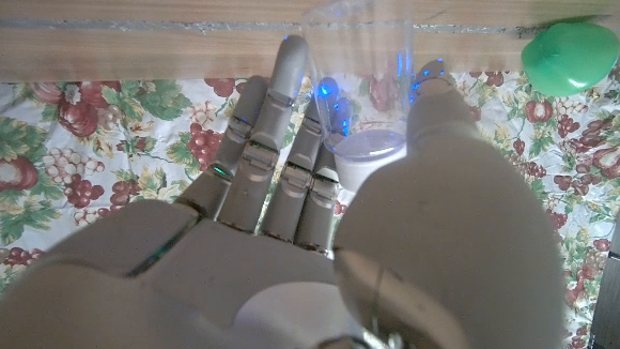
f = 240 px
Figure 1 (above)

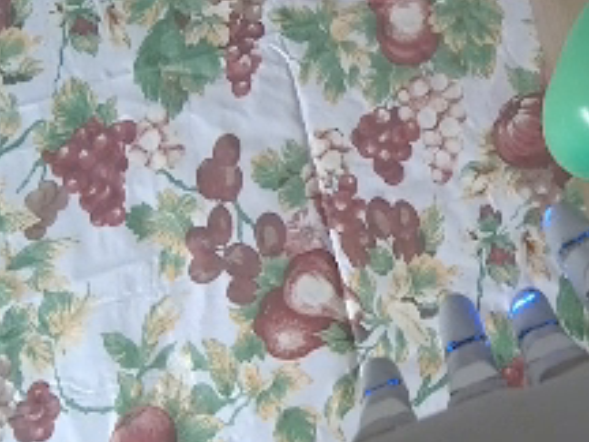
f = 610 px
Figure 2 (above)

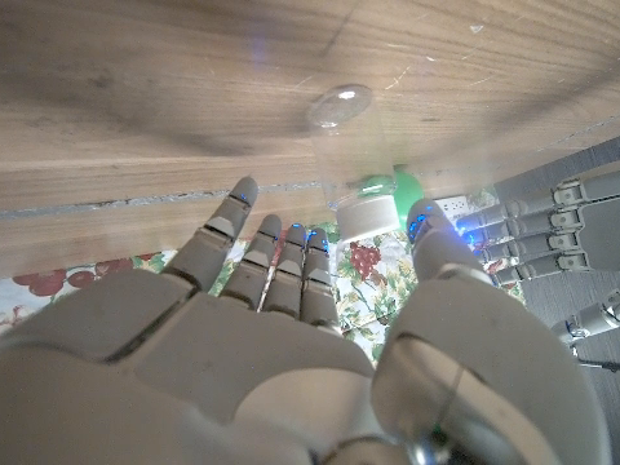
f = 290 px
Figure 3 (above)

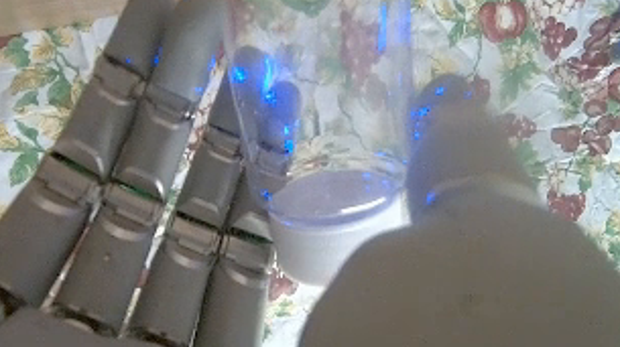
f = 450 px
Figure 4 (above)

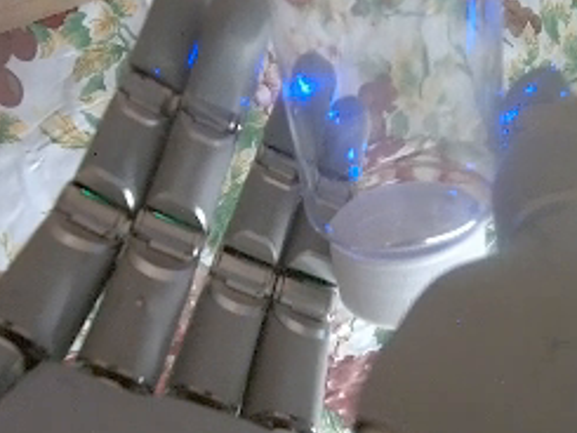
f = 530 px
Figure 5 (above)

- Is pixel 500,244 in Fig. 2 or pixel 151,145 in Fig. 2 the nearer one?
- pixel 500,244 in Fig. 2
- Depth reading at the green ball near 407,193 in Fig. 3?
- 33.0cm
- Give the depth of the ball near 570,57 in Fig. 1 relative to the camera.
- 25.2cm
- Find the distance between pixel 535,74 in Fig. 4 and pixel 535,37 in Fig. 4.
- 4.9cm
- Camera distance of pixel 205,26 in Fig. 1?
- 20.5cm
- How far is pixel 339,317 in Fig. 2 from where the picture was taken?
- 51.5cm
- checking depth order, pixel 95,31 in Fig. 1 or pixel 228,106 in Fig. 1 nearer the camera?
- pixel 95,31 in Fig. 1
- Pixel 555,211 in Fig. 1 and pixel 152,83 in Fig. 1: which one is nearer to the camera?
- pixel 152,83 in Fig. 1
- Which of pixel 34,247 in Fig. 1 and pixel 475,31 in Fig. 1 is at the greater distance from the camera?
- pixel 34,247 in Fig. 1
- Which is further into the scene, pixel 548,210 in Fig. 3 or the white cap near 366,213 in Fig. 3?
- pixel 548,210 in Fig. 3
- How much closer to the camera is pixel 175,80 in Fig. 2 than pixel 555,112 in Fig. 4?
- 21.4cm
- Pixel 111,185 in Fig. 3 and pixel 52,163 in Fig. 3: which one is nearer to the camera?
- pixel 52,163 in Fig. 3
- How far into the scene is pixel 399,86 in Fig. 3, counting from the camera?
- 17.7cm
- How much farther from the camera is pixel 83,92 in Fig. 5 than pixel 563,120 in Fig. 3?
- 12.0cm
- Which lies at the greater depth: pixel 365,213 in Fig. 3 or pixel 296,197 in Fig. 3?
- pixel 296,197 in Fig. 3
